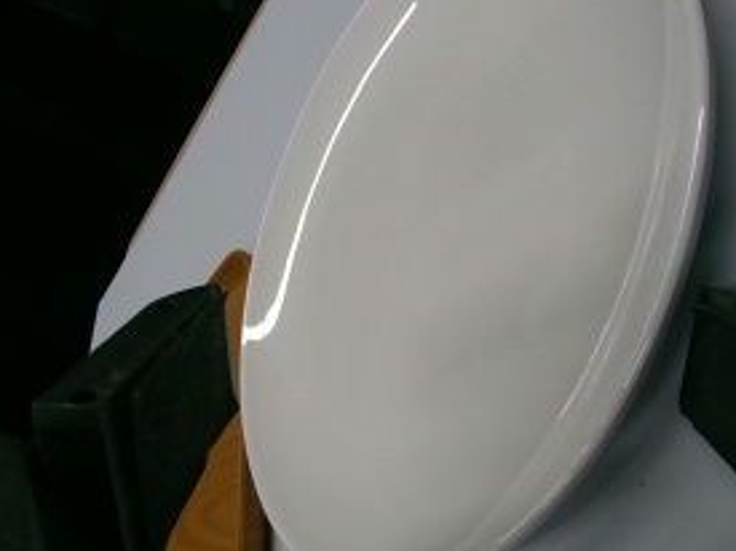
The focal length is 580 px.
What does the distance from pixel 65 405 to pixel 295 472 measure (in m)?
0.135

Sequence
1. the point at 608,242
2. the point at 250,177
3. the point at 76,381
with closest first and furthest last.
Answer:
the point at 76,381 → the point at 608,242 → the point at 250,177

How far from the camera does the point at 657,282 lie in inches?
3.31

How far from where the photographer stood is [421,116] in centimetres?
19.5

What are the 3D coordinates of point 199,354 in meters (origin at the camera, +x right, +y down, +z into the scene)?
(-0.025, 0.012, 0.089)

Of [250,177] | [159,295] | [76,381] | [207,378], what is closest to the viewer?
[76,381]

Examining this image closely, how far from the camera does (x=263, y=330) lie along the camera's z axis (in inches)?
9.48

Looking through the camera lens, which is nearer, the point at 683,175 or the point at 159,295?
the point at 683,175

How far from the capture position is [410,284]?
176mm

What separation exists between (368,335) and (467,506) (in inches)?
2.86

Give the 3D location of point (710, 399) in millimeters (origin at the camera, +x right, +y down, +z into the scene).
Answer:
(52, 19, 84)

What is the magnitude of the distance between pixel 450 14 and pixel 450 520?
153 mm

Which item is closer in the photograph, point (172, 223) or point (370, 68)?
point (370, 68)

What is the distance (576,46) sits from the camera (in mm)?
140

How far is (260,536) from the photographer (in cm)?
21.9

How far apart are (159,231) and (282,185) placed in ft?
1.103

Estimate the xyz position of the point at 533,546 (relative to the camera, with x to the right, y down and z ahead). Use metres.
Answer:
(0.037, 0.060, 0.124)

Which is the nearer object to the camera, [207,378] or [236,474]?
[207,378]

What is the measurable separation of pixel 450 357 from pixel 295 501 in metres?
0.074

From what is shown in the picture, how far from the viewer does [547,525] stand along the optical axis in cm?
12.2

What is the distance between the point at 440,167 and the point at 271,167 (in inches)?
6.93

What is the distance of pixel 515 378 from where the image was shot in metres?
0.129

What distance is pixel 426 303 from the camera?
16.6 cm
